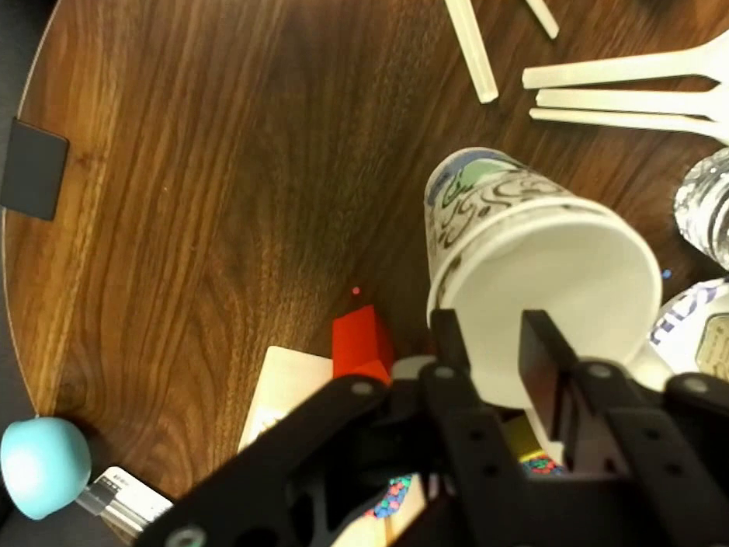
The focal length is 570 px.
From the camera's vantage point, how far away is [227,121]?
30.3 cm

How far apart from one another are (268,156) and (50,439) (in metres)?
0.231

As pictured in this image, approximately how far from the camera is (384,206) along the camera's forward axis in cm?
32.8

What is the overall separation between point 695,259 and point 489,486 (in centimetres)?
33.4

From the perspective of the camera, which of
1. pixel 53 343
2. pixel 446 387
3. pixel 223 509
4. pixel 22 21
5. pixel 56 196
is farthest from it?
pixel 22 21

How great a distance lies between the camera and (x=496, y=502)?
79mm

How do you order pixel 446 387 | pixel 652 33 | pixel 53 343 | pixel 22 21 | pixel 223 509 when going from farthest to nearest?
pixel 22 21 > pixel 53 343 > pixel 652 33 > pixel 446 387 > pixel 223 509

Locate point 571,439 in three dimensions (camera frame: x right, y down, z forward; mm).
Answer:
(47, 38, 128)

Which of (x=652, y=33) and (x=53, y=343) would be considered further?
(x=53, y=343)

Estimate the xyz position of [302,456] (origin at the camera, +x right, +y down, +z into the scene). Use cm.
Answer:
(-1.1, 3.2, 9.9)

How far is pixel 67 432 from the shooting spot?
37.9cm

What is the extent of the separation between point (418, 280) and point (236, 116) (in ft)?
0.465

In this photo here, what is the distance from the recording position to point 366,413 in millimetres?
113

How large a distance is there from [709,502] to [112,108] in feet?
1.007

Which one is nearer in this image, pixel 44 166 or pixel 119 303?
pixel 44 166

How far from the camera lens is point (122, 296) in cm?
35.1

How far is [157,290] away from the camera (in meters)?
0.350

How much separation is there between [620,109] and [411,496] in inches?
11.60

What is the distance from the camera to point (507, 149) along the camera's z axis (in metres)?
0.315

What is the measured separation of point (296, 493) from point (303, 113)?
0.241m

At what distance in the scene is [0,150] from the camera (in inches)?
34.13

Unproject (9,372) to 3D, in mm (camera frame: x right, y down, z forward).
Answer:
(-633, 177, 1048)
